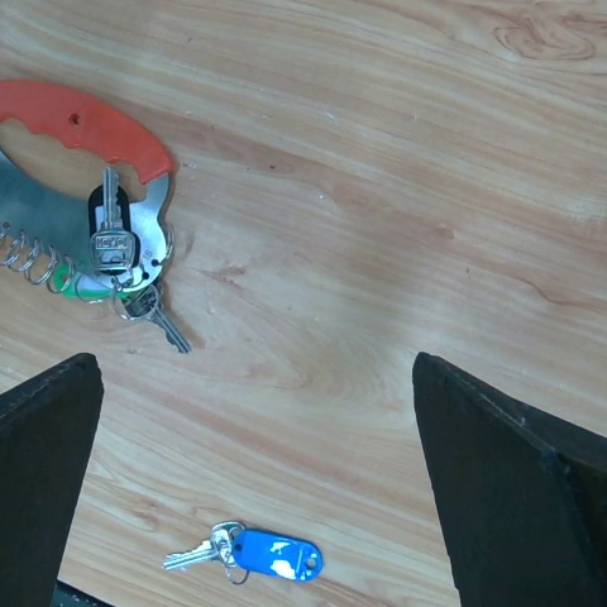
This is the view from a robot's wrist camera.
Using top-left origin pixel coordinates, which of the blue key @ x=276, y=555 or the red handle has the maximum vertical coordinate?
The blue key.

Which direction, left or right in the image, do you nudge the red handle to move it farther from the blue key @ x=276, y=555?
Left.

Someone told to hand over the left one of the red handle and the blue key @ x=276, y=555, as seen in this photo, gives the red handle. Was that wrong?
No.

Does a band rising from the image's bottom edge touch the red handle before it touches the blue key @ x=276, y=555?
No.

